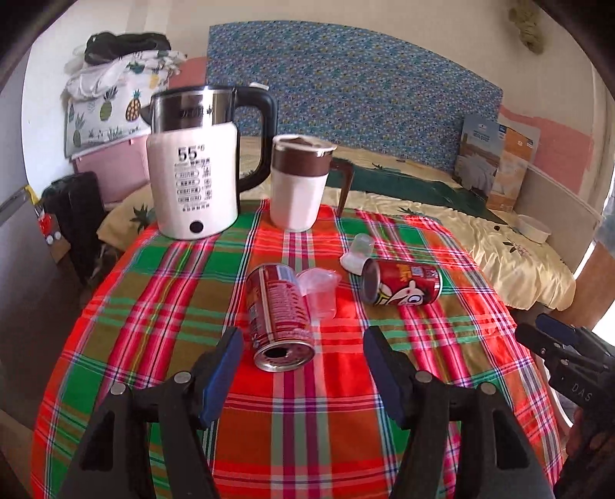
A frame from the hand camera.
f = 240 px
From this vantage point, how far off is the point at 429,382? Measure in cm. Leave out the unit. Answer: 6.9
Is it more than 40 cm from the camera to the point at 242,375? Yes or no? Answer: no
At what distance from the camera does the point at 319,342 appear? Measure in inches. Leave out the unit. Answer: 8.4
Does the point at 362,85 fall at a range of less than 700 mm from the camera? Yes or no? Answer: no
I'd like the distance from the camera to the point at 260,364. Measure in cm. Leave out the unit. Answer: 17.1
